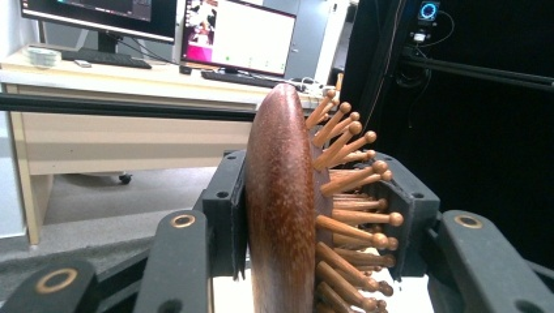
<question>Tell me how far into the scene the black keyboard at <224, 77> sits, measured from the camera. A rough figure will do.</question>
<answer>1.46 metres</answer>
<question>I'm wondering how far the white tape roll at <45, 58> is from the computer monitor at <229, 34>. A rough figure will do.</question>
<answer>0.84 metres</answer>
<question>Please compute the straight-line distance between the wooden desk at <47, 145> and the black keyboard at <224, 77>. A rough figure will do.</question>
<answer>0.80 metres</answer>
